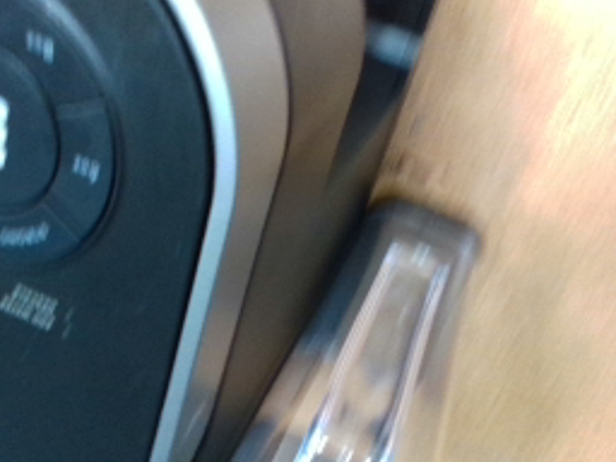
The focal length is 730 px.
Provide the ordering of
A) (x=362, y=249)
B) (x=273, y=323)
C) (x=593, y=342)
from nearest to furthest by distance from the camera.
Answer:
1. (x=273, y=323)
2. (x=362, y=249)
3. (x=593, y=342)

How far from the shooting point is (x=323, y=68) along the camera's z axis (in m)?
0.201

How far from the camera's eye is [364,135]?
350 mm

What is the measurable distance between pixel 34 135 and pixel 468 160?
1.095ft

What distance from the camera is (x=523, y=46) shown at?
415 mm

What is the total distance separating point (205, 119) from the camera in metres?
0.146

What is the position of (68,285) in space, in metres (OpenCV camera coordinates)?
(-0.057, 0.013, 0.174)

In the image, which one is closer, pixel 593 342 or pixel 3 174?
pixel 3 174

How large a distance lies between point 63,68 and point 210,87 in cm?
3.2

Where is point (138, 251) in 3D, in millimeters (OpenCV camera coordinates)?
(-38, 5, 164)

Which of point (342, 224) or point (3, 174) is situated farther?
point (342, 224)

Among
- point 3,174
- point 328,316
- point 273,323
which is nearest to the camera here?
point 3,174

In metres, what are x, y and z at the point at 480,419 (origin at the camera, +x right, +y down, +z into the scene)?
(0.120, 0.132, 0.525)

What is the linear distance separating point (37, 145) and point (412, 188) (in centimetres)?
33.6

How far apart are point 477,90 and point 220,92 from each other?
12.46 inches

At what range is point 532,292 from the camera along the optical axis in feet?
1.558

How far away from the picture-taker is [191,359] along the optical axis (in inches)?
6.88

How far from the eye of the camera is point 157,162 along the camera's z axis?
153 mm

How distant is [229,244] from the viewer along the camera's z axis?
164mm

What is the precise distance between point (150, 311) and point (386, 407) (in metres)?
0.097

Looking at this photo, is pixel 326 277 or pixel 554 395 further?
pixel 554 395

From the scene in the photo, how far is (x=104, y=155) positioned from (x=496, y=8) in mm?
314

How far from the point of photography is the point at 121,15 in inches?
5.53
